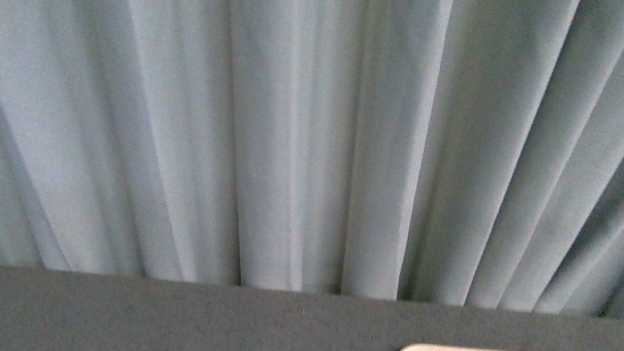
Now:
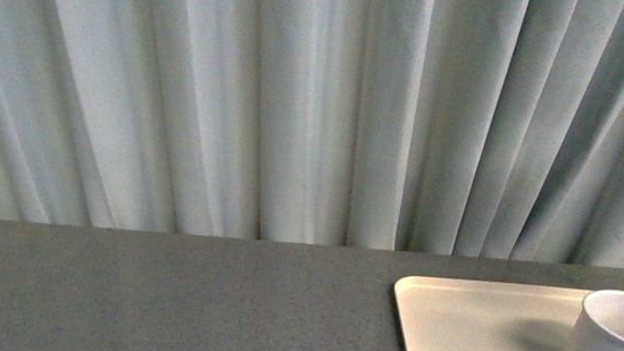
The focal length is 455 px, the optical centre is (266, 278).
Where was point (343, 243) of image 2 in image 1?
[337, 290]
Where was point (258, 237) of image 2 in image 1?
[238, 283]
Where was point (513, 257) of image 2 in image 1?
[538, 309]
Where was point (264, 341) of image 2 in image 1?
out of view
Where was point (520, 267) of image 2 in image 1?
[546, 324]
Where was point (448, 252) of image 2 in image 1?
[461, 302]
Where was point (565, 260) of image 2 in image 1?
[600, 311]
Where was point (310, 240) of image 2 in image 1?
[298, 286]
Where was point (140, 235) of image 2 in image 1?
[99, 280]
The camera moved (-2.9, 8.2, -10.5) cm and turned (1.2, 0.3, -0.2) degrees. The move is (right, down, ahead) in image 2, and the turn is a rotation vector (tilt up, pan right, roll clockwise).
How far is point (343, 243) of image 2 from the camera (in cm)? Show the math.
Same point in image 1: (337, 290)
Lens distortion: small
Without the rotation = (337, 290) rotated by (-1.2, -0.3, 0.2) degrees = (335, 300)
Shift in y = 300 − 243 = 57 px
Pixels from centre = 300 − 278 = 22 px
Depth = (focal length × move down − pixels from centre × move ahead) ÷ shift = (455 × 8.2 − 22 × (-10.5)) ÷ 57 = (3731 − (-231)) ÷ 57 = 3962 ÷ 57 = 69.5 cm
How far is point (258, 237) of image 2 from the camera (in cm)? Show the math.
Same point in image 1: (238, 283)
Lens distortion: small
Without the rotation = (238, 283) rotated by (-1.2, -0.3, 0.2) degrees = (236, 292)
Shift in y = 292 − 237 = 55 px
Pixels from centre = 292 − 278 = 14 px
Depth = (focal length × move down − pixels from centre × move ahead) ÷ shift = (455 × 8.2 − 14 × (-10.5)) ÷ 55 = (3731 − (-147)) ÷ 55 = 3878 ÷ 55 = 70.5 cm
